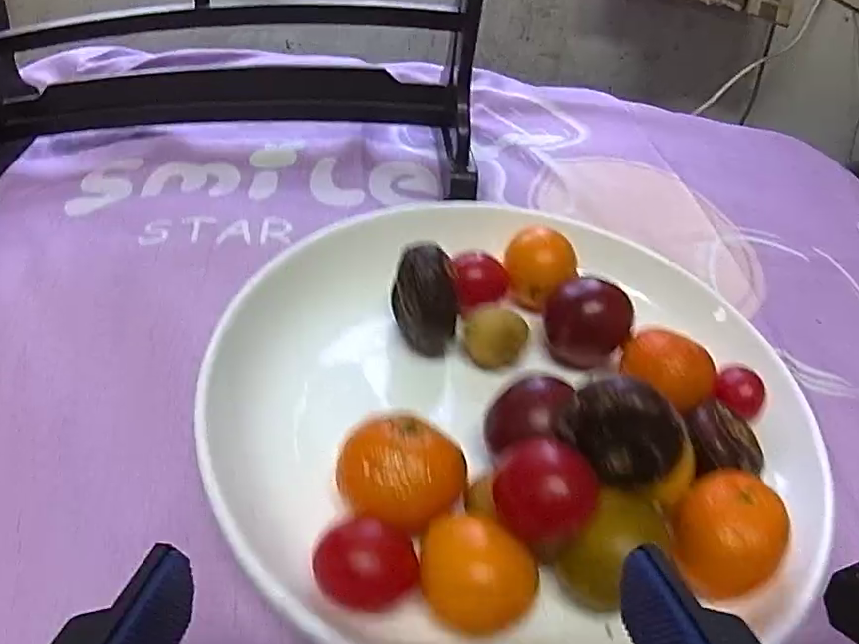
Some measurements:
Question: If the robot shifts sideways to the camera's left, does it go away from or toward the dark stand located at (x=6, y=111)?
[A] toward
[B] away from
Answer: [A] toward

Question: Within the frame, could more equal-width items be lined up side by side to the right of the dark stand located at (x=6, y=111) than to its left?
[A] no
[B] yes
Answer: [B] yes

